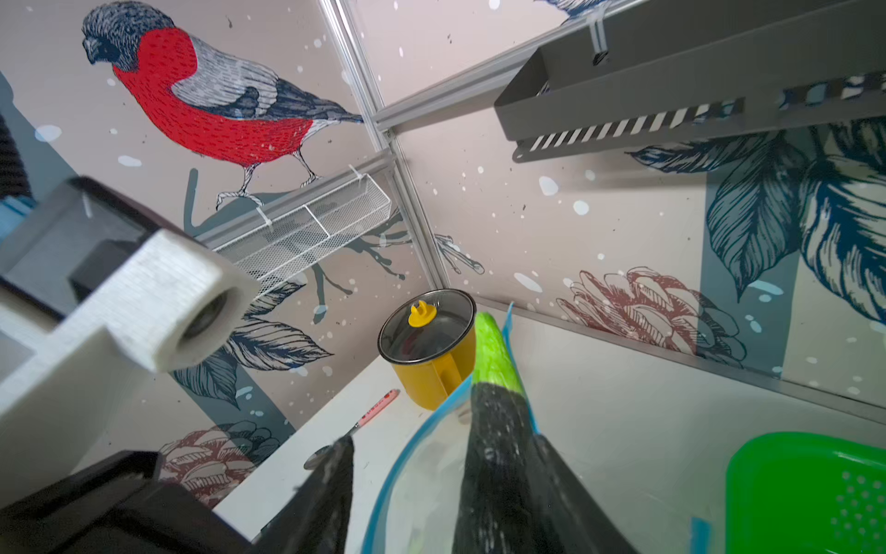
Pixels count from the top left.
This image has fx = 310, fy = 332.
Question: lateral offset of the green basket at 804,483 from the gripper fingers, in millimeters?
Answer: Right: 295 mm.

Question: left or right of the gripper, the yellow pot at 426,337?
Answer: Left.

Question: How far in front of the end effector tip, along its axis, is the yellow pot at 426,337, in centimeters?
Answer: Around 32.3 cm.

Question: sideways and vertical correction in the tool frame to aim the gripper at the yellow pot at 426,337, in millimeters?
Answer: Left: 25 mm, down: 207 mm.

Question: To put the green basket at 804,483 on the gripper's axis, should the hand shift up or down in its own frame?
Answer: Down.

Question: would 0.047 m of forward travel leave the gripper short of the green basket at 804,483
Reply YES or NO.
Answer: YES.

